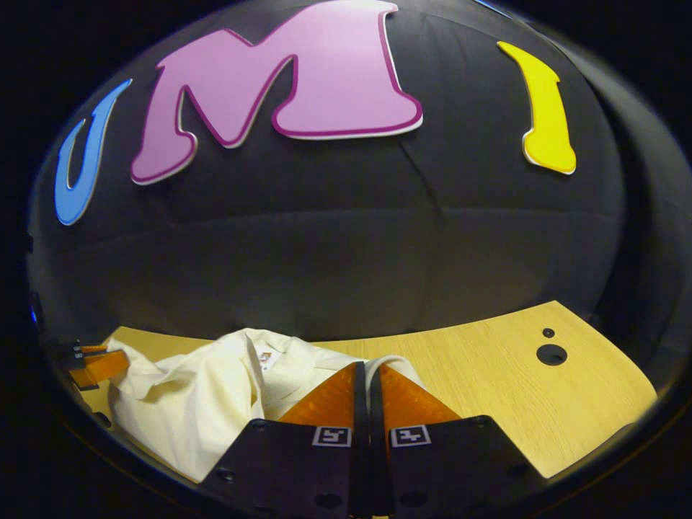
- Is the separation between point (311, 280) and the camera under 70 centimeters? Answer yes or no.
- Yes
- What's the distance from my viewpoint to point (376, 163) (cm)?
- 21.2 centimeters
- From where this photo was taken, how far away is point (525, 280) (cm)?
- 30.2 centimeters
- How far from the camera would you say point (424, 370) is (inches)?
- 10.4 inches
